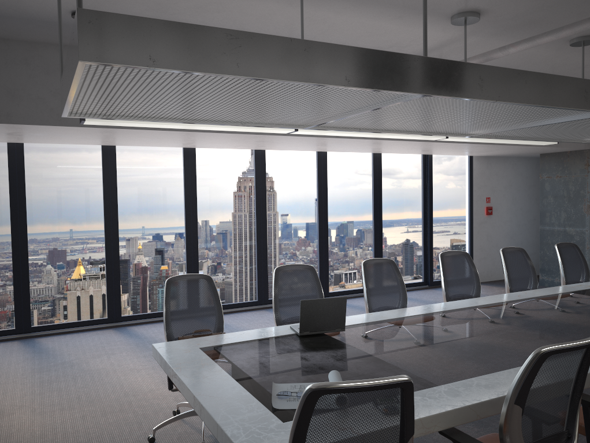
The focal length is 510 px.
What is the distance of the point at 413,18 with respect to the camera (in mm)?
4553

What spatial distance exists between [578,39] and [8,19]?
5.37m

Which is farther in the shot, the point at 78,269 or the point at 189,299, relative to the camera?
the point at 78,269

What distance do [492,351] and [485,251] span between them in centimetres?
754

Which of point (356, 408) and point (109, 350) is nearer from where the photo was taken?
point (356, 408)

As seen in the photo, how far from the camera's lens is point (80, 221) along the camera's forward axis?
7.07 meters

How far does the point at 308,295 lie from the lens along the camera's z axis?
4.64 metres

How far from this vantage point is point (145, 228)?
24.5ft

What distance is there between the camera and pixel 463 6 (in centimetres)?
427

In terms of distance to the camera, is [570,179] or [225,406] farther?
[570,179]

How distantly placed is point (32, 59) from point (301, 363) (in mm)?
4026

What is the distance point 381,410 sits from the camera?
190 centimetres

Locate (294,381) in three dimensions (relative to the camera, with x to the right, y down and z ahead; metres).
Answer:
(0.00, 0.90, 2.89)

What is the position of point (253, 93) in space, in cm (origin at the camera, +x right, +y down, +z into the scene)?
(-21, -65, 260)

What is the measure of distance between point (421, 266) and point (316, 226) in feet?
8.03

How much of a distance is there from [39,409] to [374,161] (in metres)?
6.62

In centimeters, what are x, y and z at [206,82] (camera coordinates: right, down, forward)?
(-41, -64, 235)

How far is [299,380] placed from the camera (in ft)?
9.54

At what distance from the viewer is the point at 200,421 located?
13.5 feet

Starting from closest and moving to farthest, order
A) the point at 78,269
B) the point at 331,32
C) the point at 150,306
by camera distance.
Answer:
the point at 331,32 < the point at 78,269 < the point at 150,306

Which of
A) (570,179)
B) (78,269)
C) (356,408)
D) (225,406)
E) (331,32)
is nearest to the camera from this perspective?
(356,408)

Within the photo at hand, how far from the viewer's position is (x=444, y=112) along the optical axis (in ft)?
10.9

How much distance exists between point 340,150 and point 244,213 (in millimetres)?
1856
